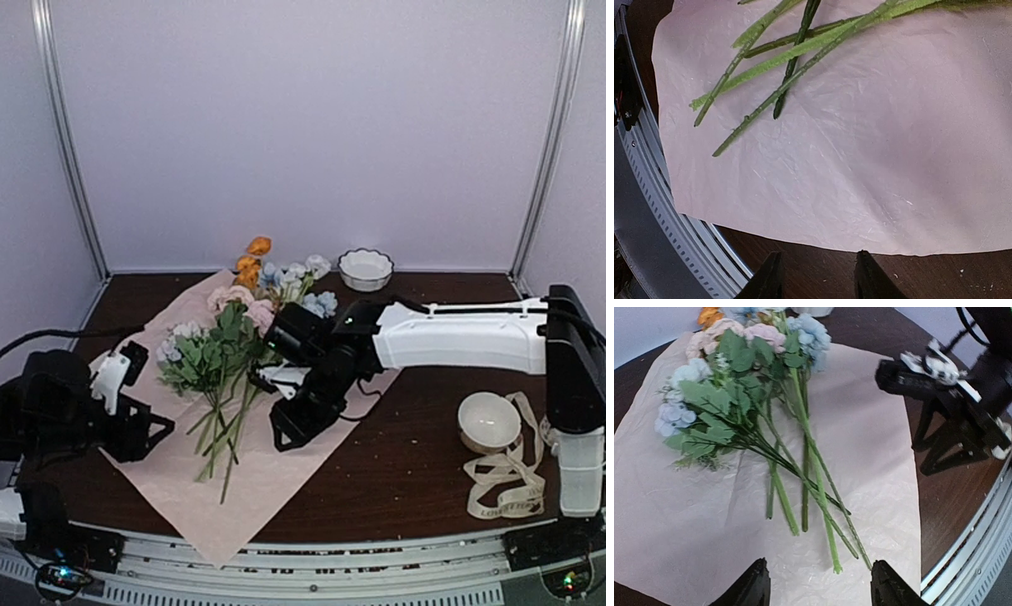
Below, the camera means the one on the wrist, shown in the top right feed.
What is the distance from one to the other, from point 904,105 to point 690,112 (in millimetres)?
202

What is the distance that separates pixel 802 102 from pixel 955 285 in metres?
0.216

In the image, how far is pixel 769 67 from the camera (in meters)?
0.156

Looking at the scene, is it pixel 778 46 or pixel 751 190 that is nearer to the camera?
pixel 778 46

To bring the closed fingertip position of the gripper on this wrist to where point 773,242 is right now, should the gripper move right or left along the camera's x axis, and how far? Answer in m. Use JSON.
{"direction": "left", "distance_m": 0.043}

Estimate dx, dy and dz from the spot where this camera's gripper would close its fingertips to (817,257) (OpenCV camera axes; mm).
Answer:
(0, 46, 83)

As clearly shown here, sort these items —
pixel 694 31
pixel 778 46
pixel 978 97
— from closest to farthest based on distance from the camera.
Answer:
pixel 978 97 → pixel 778 46 → pixel 694 31

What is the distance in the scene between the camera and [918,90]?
0.129 metres

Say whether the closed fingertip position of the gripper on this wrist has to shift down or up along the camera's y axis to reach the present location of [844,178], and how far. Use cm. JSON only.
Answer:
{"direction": "up", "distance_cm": 3.2}

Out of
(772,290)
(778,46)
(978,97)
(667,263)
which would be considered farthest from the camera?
(667,263)

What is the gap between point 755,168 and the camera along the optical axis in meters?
0.179

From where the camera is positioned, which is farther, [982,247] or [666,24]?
[666,24]

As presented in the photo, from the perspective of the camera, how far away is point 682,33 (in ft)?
0.612

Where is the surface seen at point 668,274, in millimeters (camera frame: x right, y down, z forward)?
(-285, 242, 284)

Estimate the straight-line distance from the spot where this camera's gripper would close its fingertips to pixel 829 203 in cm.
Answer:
7.1

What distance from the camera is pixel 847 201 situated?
15.7cm

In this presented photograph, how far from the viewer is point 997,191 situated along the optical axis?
0.118m

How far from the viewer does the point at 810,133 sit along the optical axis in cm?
15.8

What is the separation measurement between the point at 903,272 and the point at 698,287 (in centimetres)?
30.3

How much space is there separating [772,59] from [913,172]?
0.137 meters

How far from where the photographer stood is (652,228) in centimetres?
26.7

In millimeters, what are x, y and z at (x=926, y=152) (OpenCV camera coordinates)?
(76, 3, 134)

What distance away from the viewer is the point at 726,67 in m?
0.172

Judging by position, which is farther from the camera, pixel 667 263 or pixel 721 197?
pixel 667 263

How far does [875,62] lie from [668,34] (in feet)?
0.777

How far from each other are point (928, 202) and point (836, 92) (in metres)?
0.105

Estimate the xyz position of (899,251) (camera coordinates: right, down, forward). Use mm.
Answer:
(69, 84, 150)
